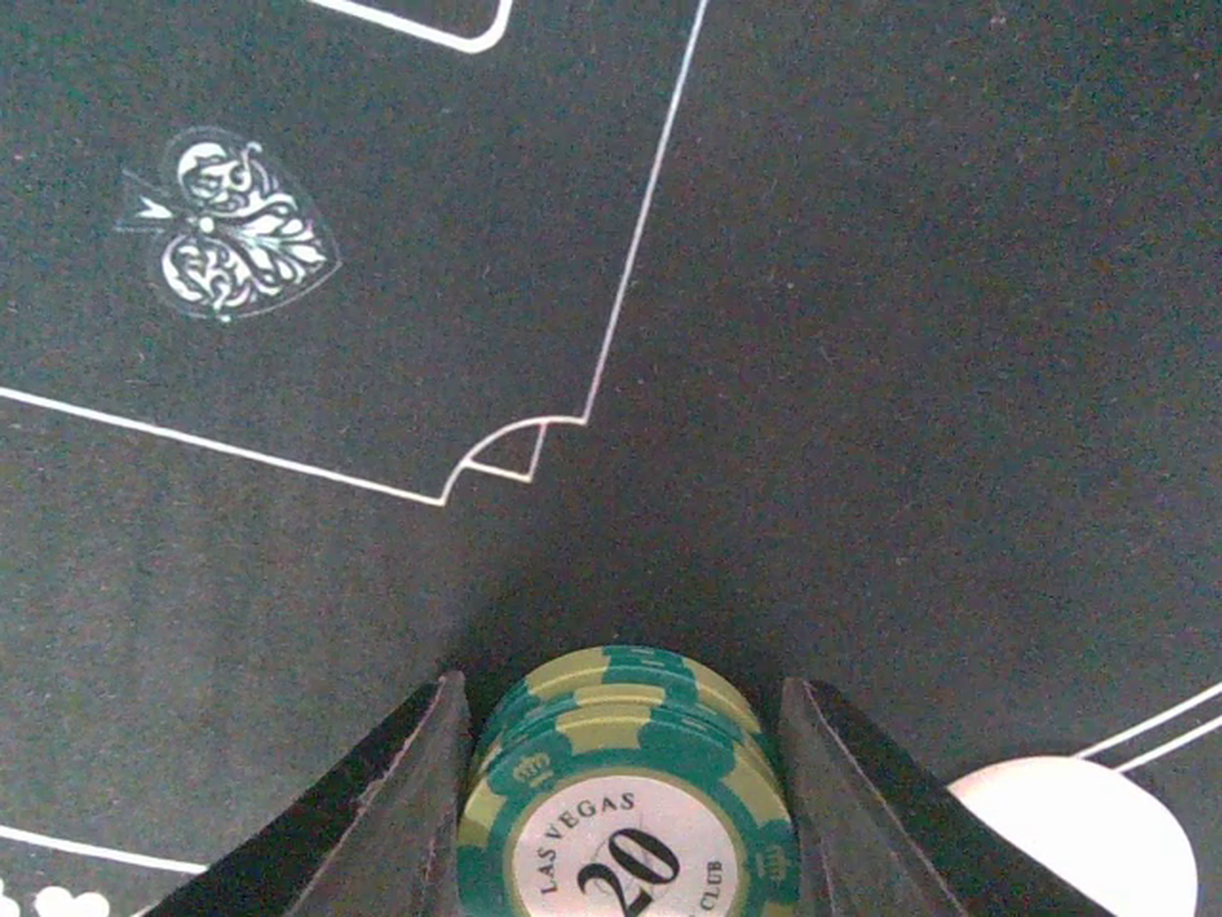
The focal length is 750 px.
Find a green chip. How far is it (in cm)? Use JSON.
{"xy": [625, 810], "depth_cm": 8.1}
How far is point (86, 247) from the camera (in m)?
0.08
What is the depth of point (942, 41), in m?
0.08
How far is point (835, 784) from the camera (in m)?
0.07
